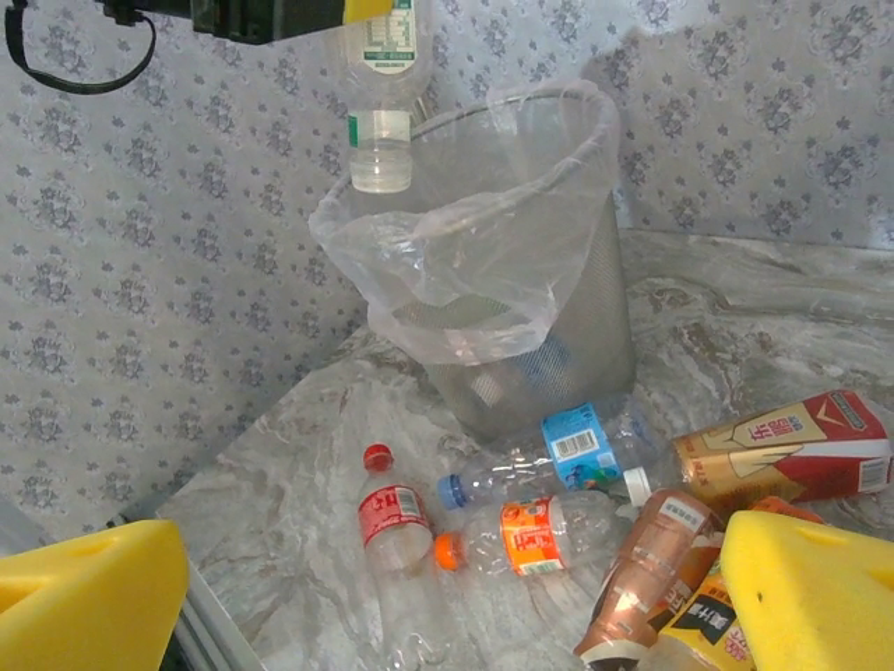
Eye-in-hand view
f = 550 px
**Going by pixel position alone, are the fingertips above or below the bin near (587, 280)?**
The fingertips appear below the bin near (587, 280) in the photo.

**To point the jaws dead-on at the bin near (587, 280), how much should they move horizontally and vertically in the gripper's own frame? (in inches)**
Move the gripper 4.5 inches to the right and 3.0 inches down.

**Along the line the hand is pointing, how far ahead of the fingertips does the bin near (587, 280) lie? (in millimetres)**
355 millimetres forward.

